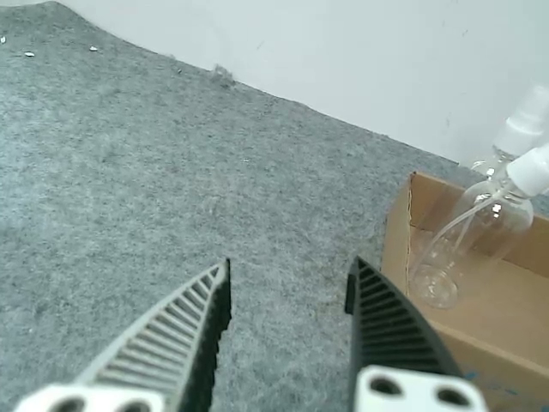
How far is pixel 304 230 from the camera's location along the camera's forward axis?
1.139 ft

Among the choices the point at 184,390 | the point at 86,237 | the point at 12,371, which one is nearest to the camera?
the point at 184,390

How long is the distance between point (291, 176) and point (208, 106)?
0.150m

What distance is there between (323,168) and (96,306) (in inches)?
10.75

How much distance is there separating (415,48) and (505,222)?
11.29 inches

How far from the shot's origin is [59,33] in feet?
1.686

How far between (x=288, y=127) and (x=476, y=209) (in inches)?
9.81

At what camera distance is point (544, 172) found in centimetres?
23.7

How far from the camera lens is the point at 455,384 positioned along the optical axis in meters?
0.074

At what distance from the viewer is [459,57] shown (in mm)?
464

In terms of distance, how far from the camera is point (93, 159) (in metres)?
0.357

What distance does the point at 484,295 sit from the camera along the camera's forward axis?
33.9 centimetres

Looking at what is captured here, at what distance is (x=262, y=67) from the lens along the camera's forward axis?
55.1 centimetres

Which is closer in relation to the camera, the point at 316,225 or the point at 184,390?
the point at 184,390

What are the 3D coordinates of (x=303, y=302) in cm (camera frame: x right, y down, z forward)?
(2.2, 6.4, 27.6)

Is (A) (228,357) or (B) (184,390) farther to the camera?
(A) (228,357)

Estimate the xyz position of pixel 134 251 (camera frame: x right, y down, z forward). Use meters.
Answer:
(-0.101, 0.028, 0.282)

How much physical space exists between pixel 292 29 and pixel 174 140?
0.758 ft

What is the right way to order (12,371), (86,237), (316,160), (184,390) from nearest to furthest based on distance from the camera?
(184,390)
(12,371)
(86,237)
(316,160)

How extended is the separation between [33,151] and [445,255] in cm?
37.1

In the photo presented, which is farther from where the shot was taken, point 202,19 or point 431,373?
point 202,19

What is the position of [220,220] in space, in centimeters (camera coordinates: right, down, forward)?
(-4.5, 0.7, 33.1)

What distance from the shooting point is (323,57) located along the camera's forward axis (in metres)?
0.517
